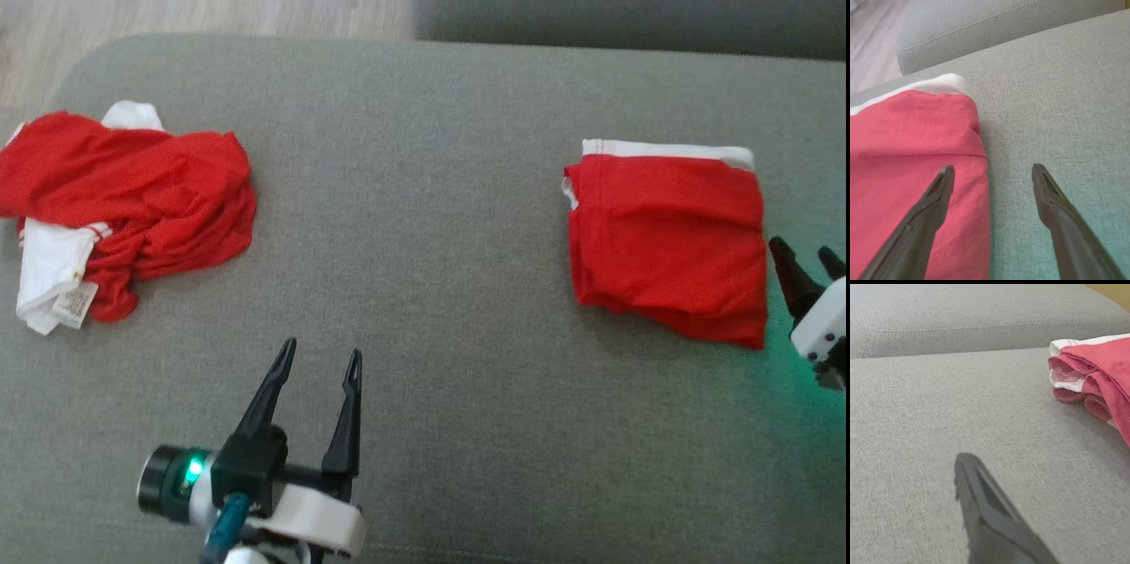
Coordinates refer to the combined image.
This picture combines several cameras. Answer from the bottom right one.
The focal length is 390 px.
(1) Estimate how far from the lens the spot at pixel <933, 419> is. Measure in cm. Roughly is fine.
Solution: 33
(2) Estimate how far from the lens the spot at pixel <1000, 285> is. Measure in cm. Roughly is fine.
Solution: 81
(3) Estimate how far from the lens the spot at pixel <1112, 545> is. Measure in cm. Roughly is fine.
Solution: 25
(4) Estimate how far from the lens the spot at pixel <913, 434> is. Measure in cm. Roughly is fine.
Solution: 31
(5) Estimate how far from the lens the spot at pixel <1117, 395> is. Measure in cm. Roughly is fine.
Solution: 30
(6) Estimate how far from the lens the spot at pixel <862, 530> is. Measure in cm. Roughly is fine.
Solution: 22
